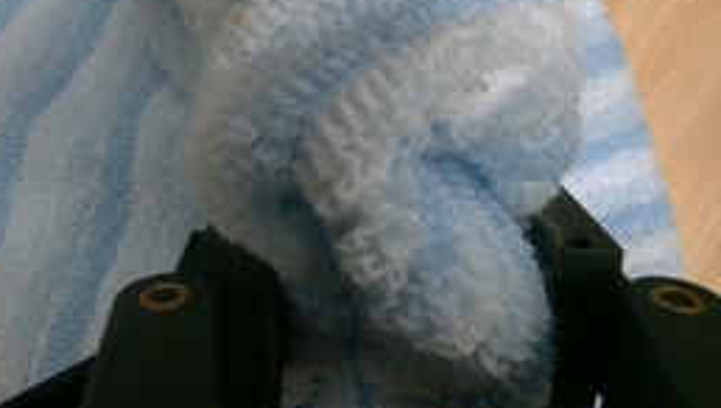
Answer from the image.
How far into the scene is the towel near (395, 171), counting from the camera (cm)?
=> ~6.7 cm
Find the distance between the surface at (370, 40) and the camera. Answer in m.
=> ~0.070 m
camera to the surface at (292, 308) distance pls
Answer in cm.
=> ~7.8 cm
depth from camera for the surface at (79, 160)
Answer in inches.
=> ~4.8 in
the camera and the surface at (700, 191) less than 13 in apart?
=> Yes
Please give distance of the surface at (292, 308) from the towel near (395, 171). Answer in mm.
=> ~24 mm
